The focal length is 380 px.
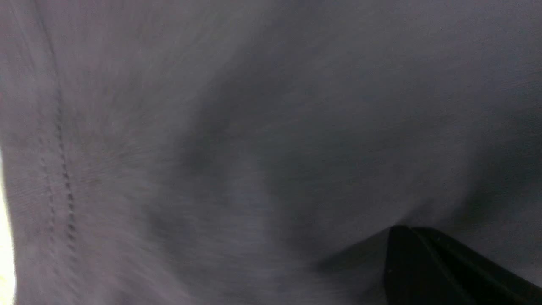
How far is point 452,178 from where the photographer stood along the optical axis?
118mm

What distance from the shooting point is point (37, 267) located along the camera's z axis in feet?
0.44

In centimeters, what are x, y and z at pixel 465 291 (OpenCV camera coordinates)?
(4.4, 3.0, 8.7)

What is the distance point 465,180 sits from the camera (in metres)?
0.12

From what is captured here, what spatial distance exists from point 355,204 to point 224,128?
1.88 inches

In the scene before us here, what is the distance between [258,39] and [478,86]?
6.8 centimetres

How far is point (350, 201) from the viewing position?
120 millimetres

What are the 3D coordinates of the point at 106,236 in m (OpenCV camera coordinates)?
(-0.056, 0.027, 0.130)

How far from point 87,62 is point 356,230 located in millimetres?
101

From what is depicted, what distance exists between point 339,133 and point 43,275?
0.371 ft

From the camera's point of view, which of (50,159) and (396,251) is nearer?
(396,251)

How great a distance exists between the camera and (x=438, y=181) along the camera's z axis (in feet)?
0.39

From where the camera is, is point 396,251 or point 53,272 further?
point 53,272

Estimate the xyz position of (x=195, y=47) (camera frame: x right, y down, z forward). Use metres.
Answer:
(-0.024, -0.034, 0.120)

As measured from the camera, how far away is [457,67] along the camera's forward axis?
0.374 ft

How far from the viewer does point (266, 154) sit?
119 millimetres

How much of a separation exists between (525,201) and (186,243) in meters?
0.11

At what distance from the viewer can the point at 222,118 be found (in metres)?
0.12

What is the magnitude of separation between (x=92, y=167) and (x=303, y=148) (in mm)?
71

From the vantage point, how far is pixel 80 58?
0.401 feet
